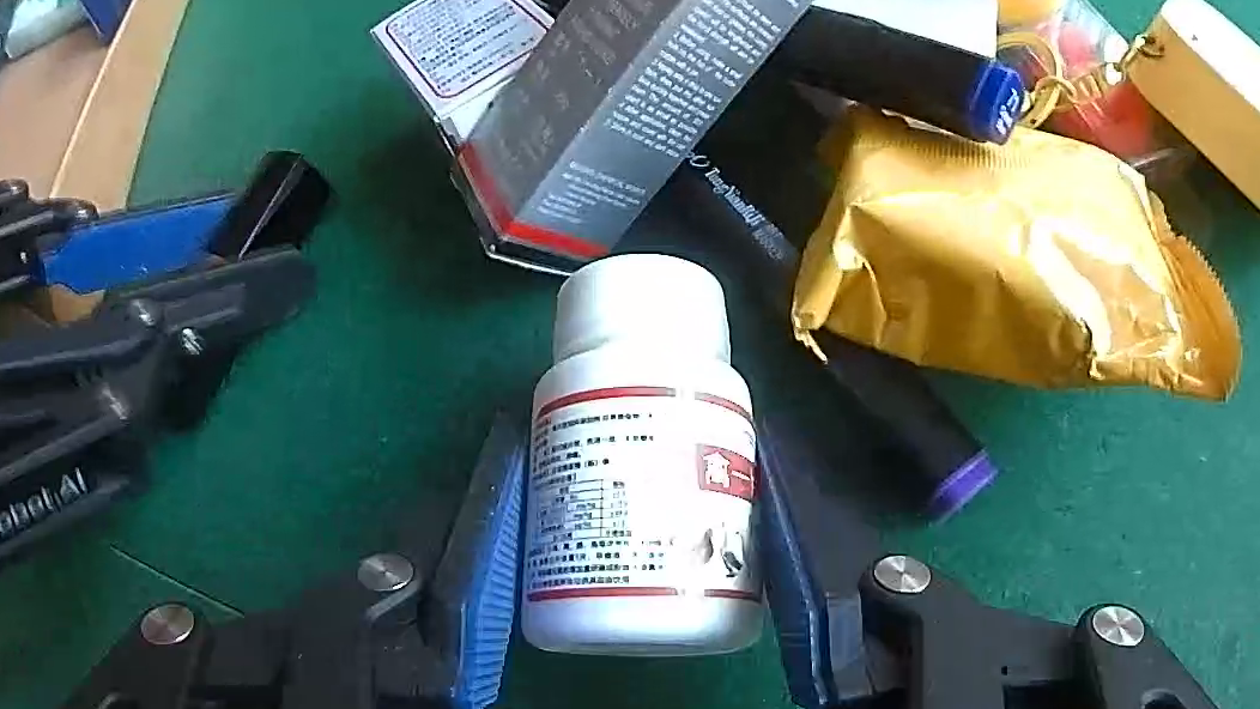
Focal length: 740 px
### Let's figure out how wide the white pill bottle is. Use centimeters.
3.2 centimeters, roughly.

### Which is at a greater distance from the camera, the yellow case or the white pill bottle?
The yellow case, it's more distant.

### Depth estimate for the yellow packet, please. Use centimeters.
9.5 centimeters.

